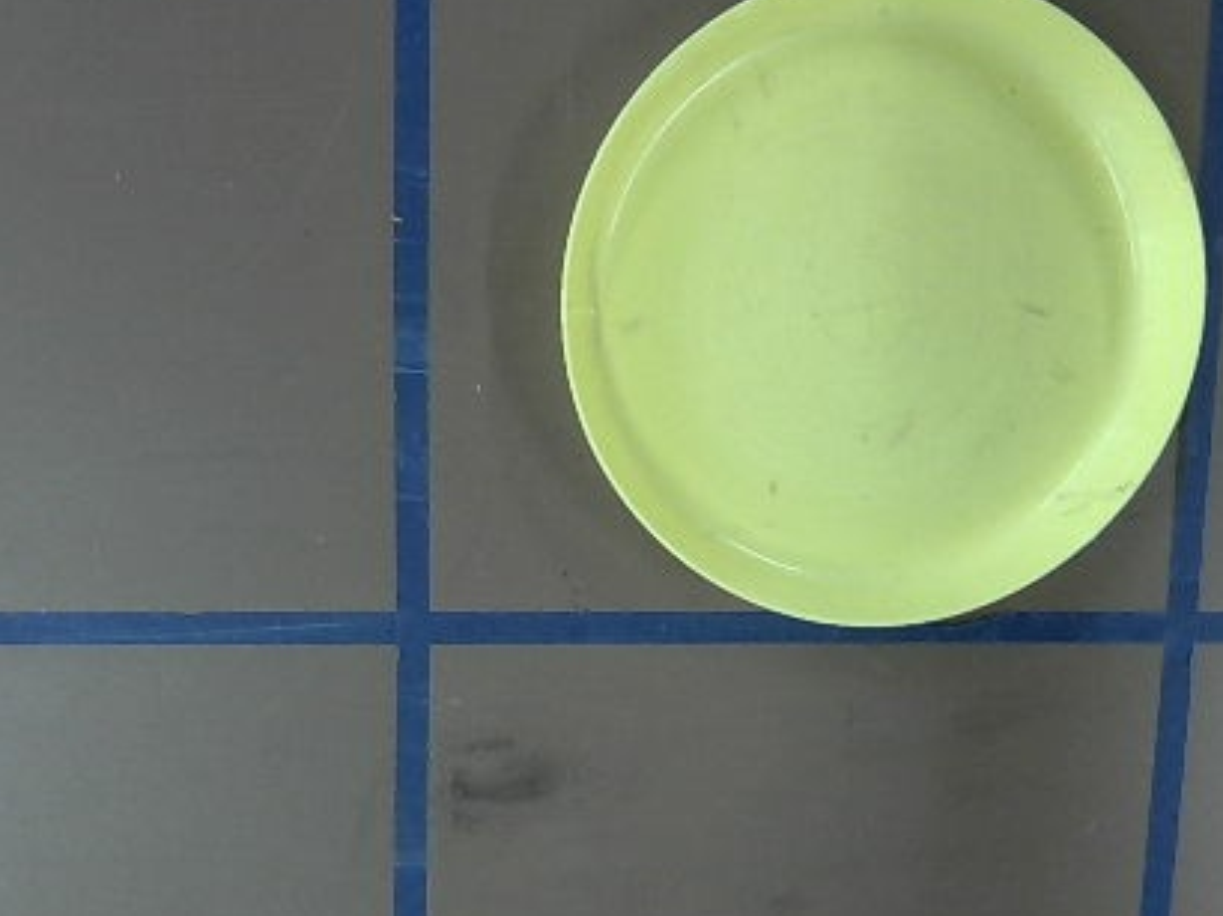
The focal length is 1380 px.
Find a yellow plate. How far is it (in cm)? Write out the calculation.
Location: (884, 273)
Edge pixels: (650, 528), (1118, 59)
Apparent size = √((1118 − 650)² + (528 − 59)²) = 663 px
Actual size ≈ 18.5 cm
Depth = focal length × actual size / apparent size = 1380 × 18.5 / 663 = 38.5 cm
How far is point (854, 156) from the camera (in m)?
0.399
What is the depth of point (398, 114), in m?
0.393
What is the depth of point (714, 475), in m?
0.410
